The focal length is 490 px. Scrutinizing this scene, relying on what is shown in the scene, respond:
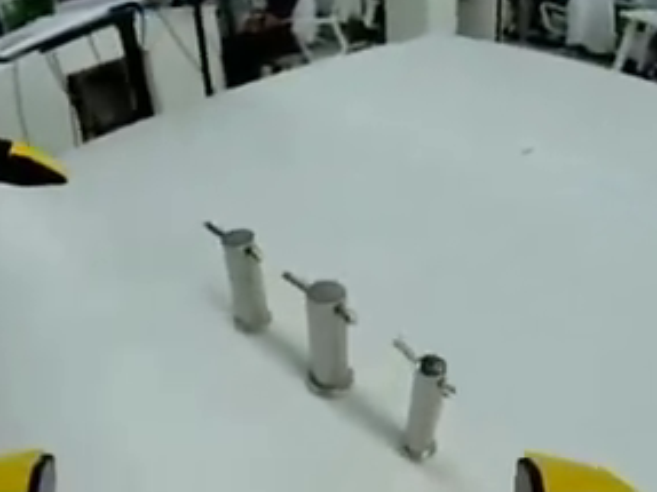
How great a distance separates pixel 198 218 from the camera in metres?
0.42

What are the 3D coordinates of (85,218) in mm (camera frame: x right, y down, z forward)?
(-235, -27, 429)

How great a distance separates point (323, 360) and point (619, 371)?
0.595 feet

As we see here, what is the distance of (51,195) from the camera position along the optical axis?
48.2cm

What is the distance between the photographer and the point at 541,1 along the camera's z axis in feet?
12.94

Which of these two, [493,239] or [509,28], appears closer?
[493,239]

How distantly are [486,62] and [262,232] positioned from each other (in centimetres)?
69.0

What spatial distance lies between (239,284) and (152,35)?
6.887 ft

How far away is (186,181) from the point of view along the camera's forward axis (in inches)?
18.96

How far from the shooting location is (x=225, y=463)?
0.22 metres

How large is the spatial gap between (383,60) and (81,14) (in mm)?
553

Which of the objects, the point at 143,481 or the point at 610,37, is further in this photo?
the point at 610,37

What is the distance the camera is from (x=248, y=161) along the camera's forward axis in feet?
1.69

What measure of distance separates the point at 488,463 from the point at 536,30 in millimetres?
4774

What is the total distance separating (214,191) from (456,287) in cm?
25.3

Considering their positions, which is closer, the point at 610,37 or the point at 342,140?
the point at 342,140

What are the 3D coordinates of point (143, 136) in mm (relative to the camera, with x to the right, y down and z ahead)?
(-249, -151, 612)

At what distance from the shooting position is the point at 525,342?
0.28m

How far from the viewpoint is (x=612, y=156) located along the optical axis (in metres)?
0.50

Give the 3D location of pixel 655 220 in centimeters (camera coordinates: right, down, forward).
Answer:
(31.3, -2.3, 38.4)

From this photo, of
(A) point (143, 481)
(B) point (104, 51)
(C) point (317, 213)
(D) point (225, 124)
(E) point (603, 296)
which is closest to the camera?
(A) point (143, 481)

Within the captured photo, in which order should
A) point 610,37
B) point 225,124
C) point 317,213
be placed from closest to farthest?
point 317,213
point 225,124
point 610,37

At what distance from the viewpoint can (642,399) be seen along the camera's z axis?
0.23 m
